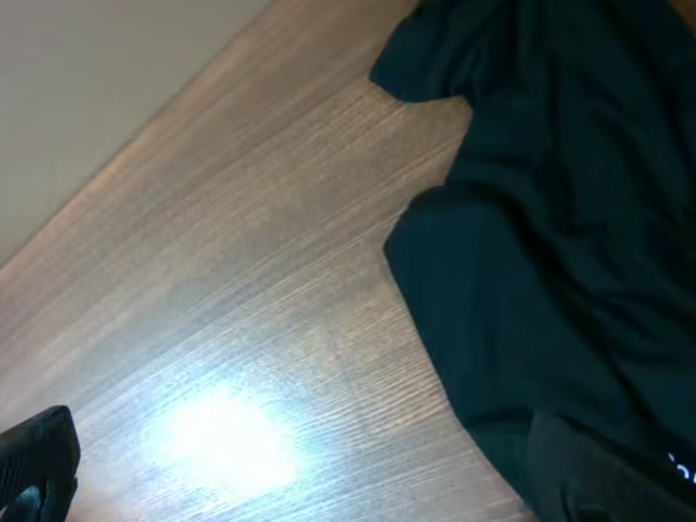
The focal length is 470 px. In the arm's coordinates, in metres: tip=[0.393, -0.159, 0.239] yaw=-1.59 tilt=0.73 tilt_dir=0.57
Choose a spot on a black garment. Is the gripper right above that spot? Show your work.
Black garment: pixel (586, 254)
Going straight down, the gripper lands at: (475, 369)
Gap right in the picture ≈ 0.066 m
Gap up in the picture ≈ 0.067 m
Picture right, in the arm's axes = (cos(yaw), sin(yaw)) = (cos(-1.59), sin(-1.59)) = (-0.019, -1.000)
Picture up, in the arm's axes = (-sin(yaw), cos(yaw)) = (1.000, -0.019)
Move = gap right * picture right + gap up * picture up = 0.066 * (-0.019, -1.000) + 0.067 * (1.000, -0.019) = (0.066, -0.067) m
Goal = tip + move = (0.393, -0.159) + (0.066, -0.067) = (0.459, -0.226) m
Distance to move = sqrt(0.066^2 + (-0.067)^2) = 0.094 m
Lined up (within 0.02 m)? 0.094 >= 0.02, so no
